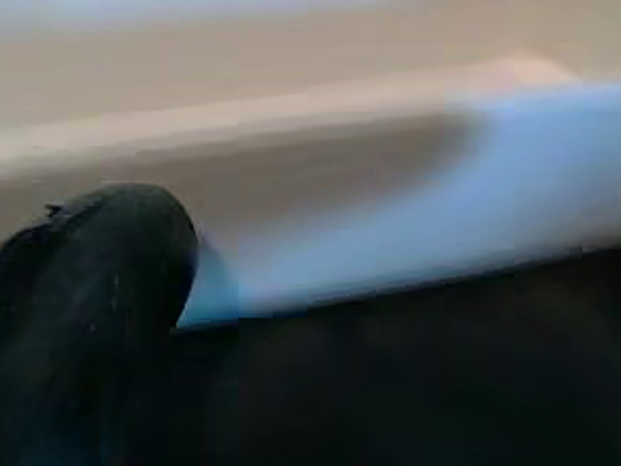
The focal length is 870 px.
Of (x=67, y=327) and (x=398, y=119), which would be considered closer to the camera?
(x=67, y=327)

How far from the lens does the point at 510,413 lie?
12.3cm

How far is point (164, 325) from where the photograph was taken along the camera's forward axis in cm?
8.9

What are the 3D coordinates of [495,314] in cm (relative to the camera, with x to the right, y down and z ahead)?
(2.9, 1.2, 13.7)

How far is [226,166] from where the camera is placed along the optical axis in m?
0.11

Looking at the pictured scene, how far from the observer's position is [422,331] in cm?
13.4

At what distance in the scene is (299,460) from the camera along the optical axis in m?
0.12

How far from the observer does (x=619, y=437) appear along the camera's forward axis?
4.69 inches

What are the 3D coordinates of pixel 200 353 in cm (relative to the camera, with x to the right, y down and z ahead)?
(-1.6, 1.7, 13.1)

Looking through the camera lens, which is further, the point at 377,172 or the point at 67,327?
the point at 377,172

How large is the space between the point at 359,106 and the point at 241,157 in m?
0.02

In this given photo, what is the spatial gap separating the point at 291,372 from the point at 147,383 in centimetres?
4.5

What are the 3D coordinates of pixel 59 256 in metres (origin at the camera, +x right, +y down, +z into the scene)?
(-0.022, 0.002, 0.079)

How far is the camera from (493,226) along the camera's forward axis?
0.13 metres

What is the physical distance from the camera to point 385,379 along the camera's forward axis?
128mm

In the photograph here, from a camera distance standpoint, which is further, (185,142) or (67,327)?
(185,142)

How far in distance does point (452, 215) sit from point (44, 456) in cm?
7.1

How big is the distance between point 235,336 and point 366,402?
2.2 centimetres

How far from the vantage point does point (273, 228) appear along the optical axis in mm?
119

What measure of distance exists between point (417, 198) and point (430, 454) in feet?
0.11
